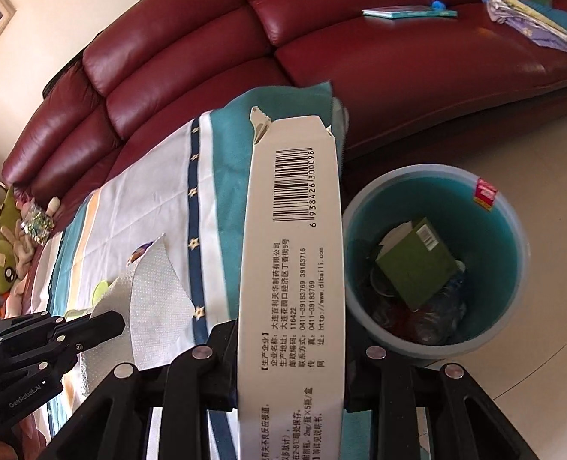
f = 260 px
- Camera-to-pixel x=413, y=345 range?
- about 0.209 meters
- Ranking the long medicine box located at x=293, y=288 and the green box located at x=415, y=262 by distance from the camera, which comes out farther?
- the green box
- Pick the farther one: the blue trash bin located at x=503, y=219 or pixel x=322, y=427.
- the blue trash bin located at x=503, y=219
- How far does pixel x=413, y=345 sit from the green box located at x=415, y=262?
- about 0.142 meters
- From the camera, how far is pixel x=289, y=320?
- about 0.080 meters
